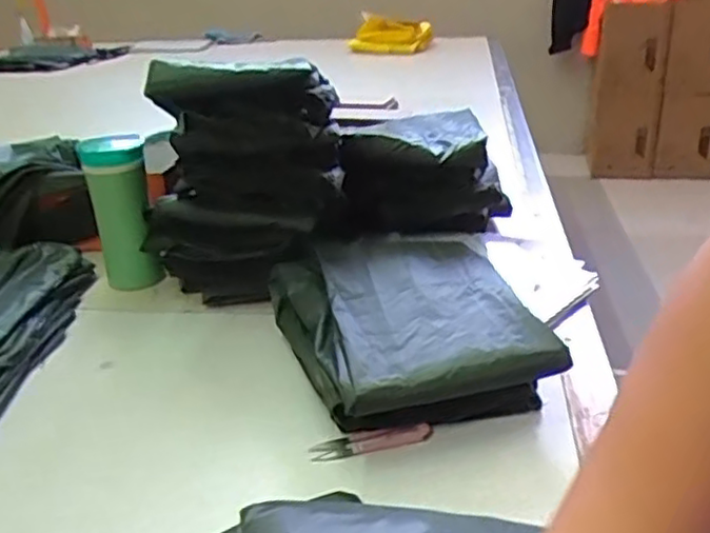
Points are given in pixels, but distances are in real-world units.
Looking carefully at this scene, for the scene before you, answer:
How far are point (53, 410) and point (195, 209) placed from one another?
26.3 cm

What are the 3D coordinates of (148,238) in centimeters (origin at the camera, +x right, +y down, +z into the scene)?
(-24.8, -3.3, 86.4)

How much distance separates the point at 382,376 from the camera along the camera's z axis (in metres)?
0.607

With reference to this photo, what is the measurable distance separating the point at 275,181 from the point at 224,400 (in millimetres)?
254

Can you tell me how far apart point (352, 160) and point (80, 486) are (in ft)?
1.539

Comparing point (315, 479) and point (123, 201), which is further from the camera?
point (123, 201)

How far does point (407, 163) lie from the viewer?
0.905 metres

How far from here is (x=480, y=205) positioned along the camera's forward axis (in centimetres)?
98.1

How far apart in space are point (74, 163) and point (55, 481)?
54.8cm

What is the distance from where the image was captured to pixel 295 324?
28.44 inches

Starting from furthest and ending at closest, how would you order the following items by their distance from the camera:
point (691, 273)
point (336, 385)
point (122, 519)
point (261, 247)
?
point (261, 247)
point (336, 385)
point (122, 519)
point (691, 273)

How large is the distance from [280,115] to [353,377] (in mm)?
321

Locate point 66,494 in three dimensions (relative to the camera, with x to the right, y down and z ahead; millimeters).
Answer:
(-229, 181, 573)

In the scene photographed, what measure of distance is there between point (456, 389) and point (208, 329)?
33.1cm

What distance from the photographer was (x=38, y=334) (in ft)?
2.551

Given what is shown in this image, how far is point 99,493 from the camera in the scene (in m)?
0.576

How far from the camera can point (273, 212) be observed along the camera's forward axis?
0.807 metres

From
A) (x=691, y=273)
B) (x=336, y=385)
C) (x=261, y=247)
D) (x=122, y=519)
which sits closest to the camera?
(x=691, y=273)

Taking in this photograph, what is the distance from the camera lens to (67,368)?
0.734 meters

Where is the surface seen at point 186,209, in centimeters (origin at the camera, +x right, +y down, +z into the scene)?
(-19.0, -6.5, 81.6)

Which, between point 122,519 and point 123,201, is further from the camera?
point 123,201

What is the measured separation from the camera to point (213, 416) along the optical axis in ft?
2.194

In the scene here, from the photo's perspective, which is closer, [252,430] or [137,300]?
[252,430]
